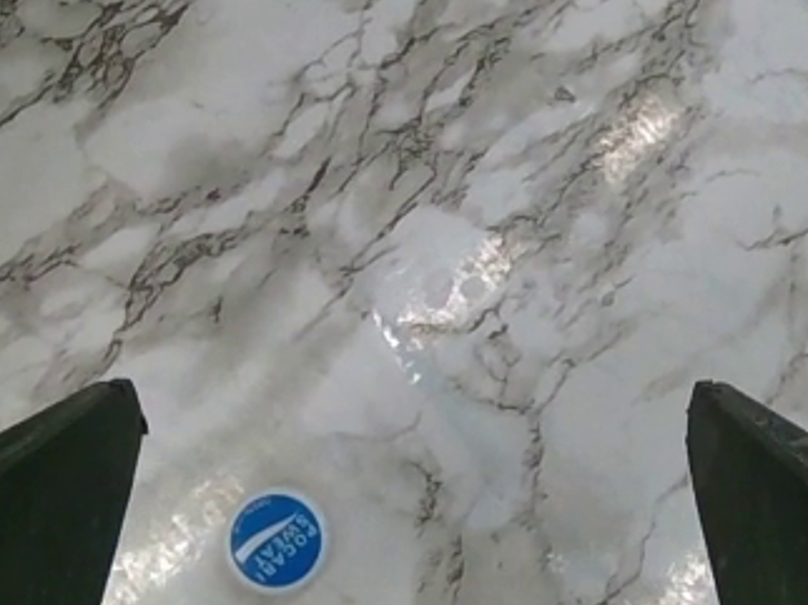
**Question:** Locate the loose cap and estimate the distance from the camera (cm).
**Answer:** 274,543, 27 centimeters

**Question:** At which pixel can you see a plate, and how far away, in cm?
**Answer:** no plate in view

